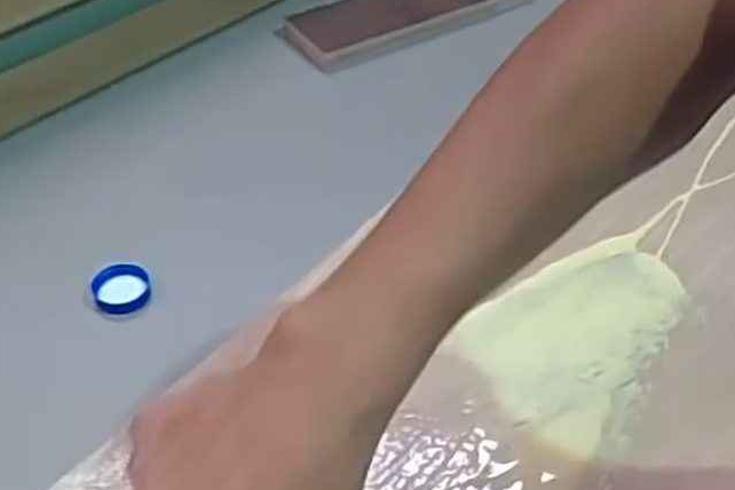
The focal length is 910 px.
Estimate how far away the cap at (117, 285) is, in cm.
65.2
